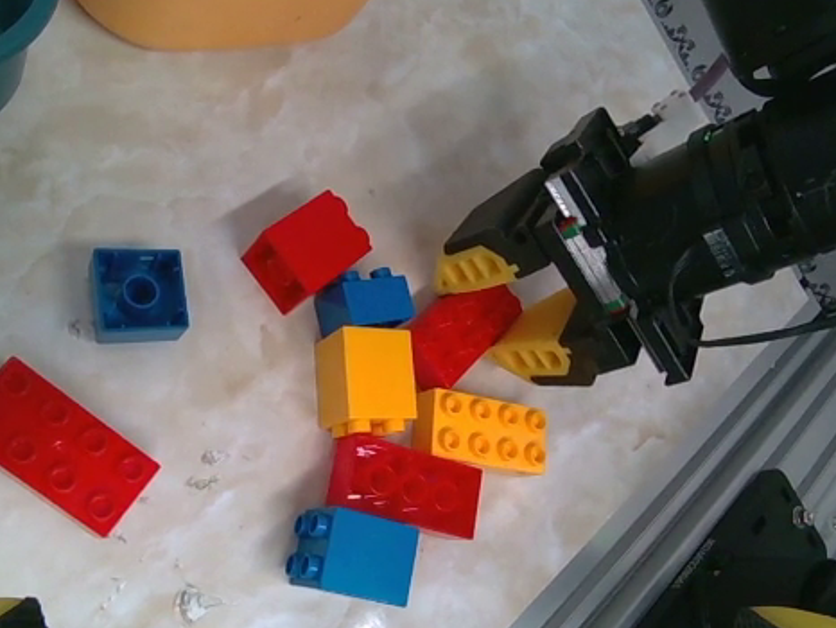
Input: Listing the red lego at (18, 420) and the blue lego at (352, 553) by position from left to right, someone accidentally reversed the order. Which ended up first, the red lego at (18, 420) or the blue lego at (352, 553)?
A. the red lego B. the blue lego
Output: B
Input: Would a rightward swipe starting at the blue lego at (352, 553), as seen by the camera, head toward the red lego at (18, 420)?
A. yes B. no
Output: B
